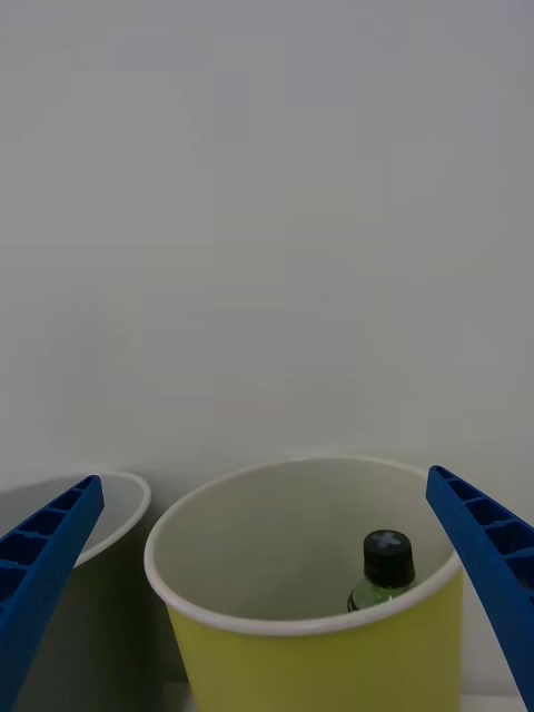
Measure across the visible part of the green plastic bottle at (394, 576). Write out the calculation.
Actual size ≈ 2.9 cm
Edge pixels: (364, 569), (414, 582)
Size in pixels = √((414 - 364)² + (582 - 569)²) = 52 px
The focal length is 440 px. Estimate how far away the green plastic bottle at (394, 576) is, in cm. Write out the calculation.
Distance = focal length × actual size / size in pixels = 440 × 2.9 / 52 = 24.5 cm
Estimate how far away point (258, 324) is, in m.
0.36
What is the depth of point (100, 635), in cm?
29.0
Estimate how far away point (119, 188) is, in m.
0.37
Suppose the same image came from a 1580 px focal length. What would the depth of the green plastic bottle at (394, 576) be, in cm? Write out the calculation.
Distance = focal length × actual size / size in pixels = 1580 × 2.9 / 52 = 88.1 cm
